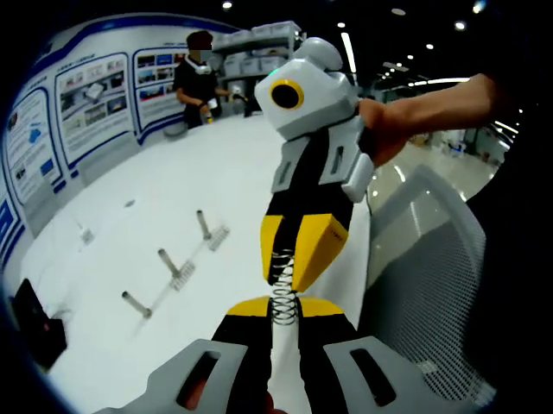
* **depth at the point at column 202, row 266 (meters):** 0.259
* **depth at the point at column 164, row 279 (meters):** 0.233
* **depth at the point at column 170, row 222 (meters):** 0.339
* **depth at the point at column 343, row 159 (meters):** 0.111
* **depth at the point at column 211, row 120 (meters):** 1.264
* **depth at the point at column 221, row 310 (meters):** 0.204
